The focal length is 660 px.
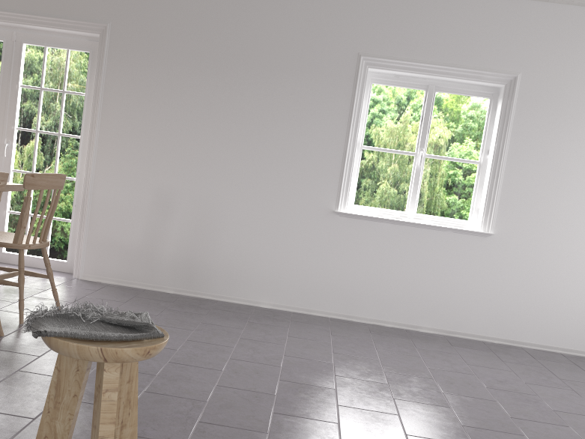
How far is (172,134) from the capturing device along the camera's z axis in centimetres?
534

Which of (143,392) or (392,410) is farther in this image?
(392,410)

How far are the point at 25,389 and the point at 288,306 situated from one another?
2.79 metres

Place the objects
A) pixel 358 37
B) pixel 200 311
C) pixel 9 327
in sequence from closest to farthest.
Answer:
pixel 9 327 → pixel 200 311 → pixel 358 37

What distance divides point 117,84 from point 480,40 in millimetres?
2862

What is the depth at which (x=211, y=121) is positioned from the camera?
5.32 meters

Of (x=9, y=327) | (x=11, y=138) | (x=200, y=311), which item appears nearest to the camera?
(x=9, y=327)

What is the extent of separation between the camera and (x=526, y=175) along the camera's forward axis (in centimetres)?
525

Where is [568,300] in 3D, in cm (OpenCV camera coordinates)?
(215, 64, 530)

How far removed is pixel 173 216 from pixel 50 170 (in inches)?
47.0

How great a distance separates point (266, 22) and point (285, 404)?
10.6ft

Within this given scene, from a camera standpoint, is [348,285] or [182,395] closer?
[182,395]

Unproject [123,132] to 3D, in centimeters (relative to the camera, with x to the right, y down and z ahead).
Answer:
(-137, -71, 535)

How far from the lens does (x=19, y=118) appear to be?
18.3ft

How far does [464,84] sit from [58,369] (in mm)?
4182

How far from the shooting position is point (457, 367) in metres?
4.37

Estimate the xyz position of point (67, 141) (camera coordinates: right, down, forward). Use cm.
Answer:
(-191, -66, 559)

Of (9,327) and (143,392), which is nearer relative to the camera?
(143,392)

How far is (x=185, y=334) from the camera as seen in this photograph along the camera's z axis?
4163 mm

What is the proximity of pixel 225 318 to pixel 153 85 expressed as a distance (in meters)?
1.97

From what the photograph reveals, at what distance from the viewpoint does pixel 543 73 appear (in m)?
5.21

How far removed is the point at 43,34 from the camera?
554cm

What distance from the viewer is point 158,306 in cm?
486
